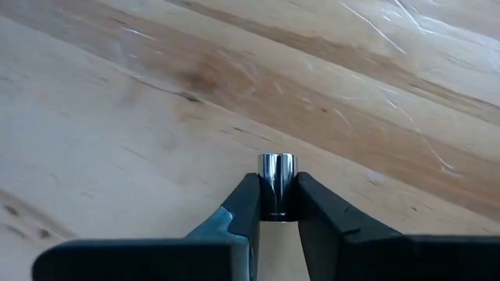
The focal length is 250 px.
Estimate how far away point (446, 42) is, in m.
0.129
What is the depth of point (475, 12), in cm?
13.1
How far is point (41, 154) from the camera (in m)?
0.128
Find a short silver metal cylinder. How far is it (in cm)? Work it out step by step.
Position in the image: (276, 163)
Opposite edges: (277, 153), (277, 221)
Size in pixels = 221 - 153 = 68 px
Real size ≈ 2.6 cm
Distance = focal length * real size / size in pixels = 250 * 2.6 / 68 = 9.6 cm
